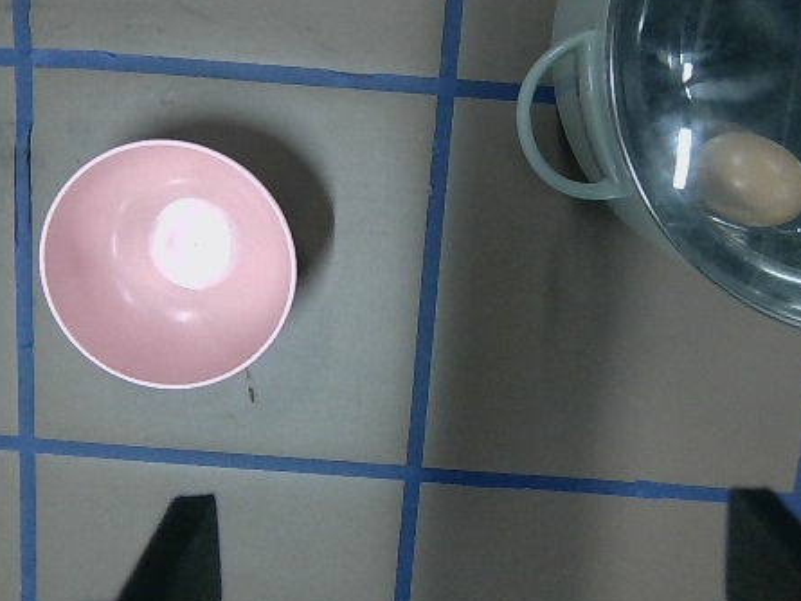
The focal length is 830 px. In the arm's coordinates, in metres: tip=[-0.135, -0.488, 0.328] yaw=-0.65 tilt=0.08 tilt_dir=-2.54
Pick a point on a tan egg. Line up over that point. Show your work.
Tan egg: at (749, 180)
Spot straight below the gripper: (435, 210)
Error right in the image ≈ 0.153 m
Error up in the image ≈ 0.026 m
Image right, in the arm's axes = (cos(yaw), sin(yaw)) = (cos(-0.65), sin(-0.65)) = (0.796, -0.605)
Image up, in the arm's axes = (-sin(yaw), cos(yaw)) = (0.605, 0.796)
Move = error right × image right + error up × image up = 0.153 × (0.796, -0.605) + 0.026 × (0.605, 0.796) = (0.138, -0.072) m
Target = tip + move = (-0.135, -0.488) + (0.138, -0.072) = (0.003, -0.560) m
Length of the move = √(0.138² + (-0.072)²) = 0.156 m
Lined up already (within 0.02 m)? 0.156 ≥ 0.02, so no
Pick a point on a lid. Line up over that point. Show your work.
Lid: at (789, 36)
Spot straight below the gripper: (435, 210)
Error right in the image ≈ 0.174 m
Error up in the image ≈ 0.095 m
Image right, in the arm's axes = (cos(yaw), sin(yaw)) = (cos(-0.65), sin(-0.65)) = (0.796, -0.605)
Image up, in the arm's axes = (-sin(yaw), cos(yaw)) = (0.605, 0.796)
Move = error right × image right + error up × image up = 0.174 × (0.796, -0.605) + 0.095 × (0.605, 0.796) = (0.196, -0.030) m
Target = tip + move = (-0.135, -0.488) + (0.196, -0.030) = (0.061, -0.518) m
Length of the move = √(0.196² + (-0.030)²) = 0.198 m
Lined up already (within 0.02 m)? 0.198 ≥ 0.02, so no
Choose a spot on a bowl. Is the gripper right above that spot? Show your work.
Bowl: at (166, 243)
Spot straight below the gripper: (435, 210)
Error right in the image ≈ -0.156 m
Error up in the image ≈ -0.017 m
Image right, in the arm's axes = (cos(yaw), sin(yaw)) = (cos(-0.65), sin(-0.65)) = (0.796, -0.605)
Image up, in the arm's axes = (-sin(yaw), cos(yaw)) = (0.605, 0.796)
Move = error right × image right + error up × image up = -0.156 × (0.796, -0.605) + (-0.017) × (0.605, 0.796) = (-0.134, 0.081) m
Target = tip + move = (-0.135, -0.488) + (-0.134, 0.081) = (-0.269, -0.407) m
Length of the move = √((-0.134)² + 0.081²) = 0.157 m
Lined up (within 0.02 m)? 0.157 ≥ 0.02, so no
